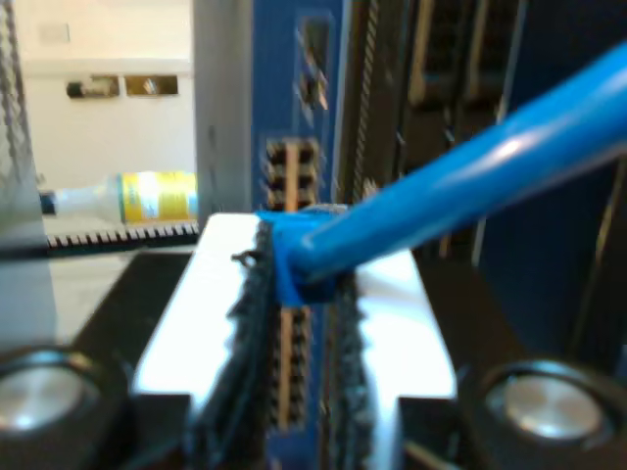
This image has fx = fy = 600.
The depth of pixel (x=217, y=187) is 38.9 cm.
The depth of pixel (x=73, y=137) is 343.9 cm.
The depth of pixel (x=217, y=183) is 39.2 cm.
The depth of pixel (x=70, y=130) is 342.1 cm.
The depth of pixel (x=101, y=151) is 350.6 cm.
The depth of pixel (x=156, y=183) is 85.0 cm.
